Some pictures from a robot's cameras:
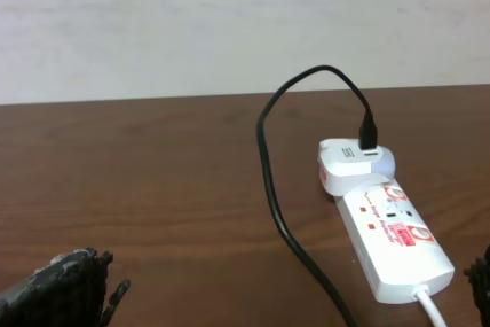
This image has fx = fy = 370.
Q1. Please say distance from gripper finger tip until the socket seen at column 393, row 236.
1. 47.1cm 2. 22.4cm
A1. 2

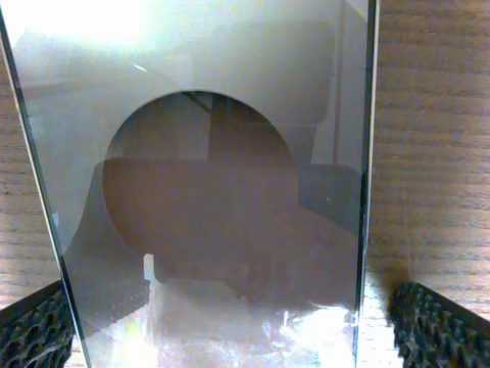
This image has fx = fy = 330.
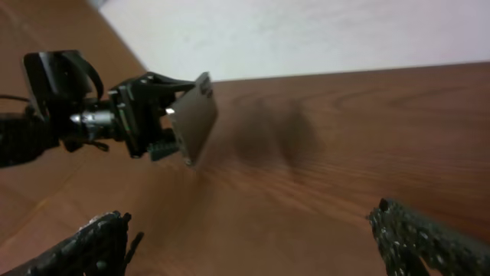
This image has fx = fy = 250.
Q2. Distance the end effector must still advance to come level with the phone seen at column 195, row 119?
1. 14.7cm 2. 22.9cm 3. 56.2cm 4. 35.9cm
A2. 2

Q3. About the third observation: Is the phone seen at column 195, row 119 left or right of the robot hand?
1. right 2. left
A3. 2

